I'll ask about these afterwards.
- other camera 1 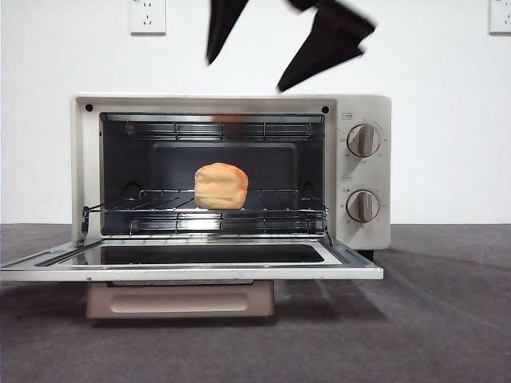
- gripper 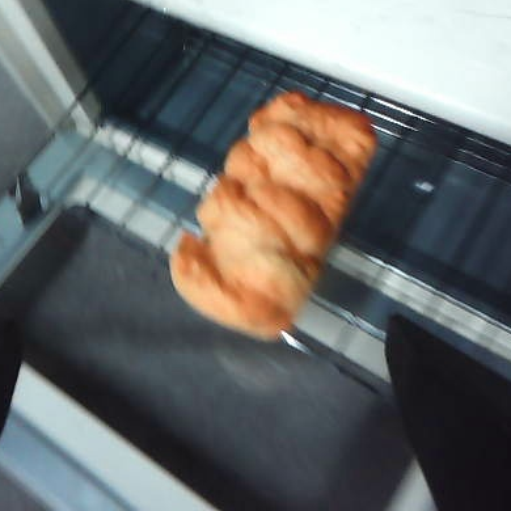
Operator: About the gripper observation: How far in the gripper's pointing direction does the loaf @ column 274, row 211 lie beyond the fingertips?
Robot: 101 mm.
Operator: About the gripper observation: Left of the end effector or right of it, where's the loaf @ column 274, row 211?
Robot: Right.
